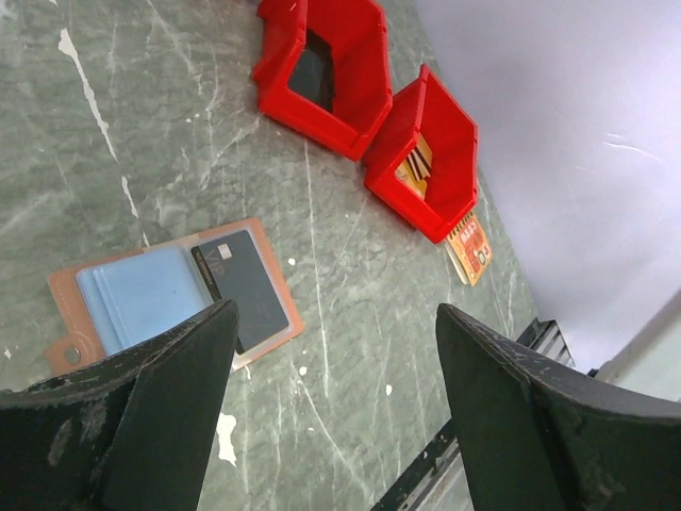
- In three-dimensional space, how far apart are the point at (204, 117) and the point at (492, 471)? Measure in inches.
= 13.5
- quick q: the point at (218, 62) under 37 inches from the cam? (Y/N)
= Y
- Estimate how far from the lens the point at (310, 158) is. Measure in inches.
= 16.9
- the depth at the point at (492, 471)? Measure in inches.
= 3.7
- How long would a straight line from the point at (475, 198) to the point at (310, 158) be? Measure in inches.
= 7.8
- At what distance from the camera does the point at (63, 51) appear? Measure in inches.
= 11.3
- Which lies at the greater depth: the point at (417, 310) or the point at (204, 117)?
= point at (417, 310)
